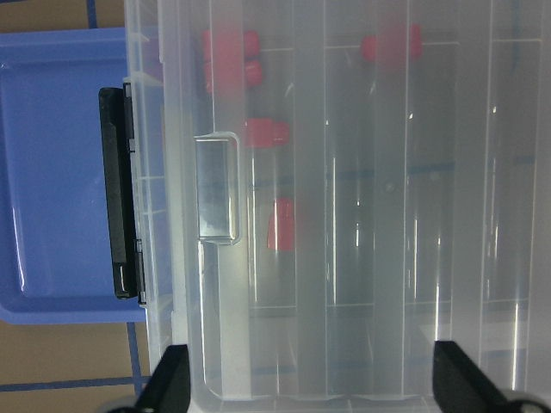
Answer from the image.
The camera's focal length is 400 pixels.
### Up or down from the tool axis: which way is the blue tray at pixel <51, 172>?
Up

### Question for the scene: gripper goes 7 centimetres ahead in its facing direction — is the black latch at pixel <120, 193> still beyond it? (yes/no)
Yes

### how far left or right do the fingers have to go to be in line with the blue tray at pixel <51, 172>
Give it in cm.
28.5 centimetres left

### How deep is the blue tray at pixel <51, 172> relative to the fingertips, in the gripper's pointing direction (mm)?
Around 323 millimetres

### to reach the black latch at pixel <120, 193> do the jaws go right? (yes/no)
No

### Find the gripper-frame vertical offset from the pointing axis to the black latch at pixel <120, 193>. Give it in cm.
5.1 centimetres up

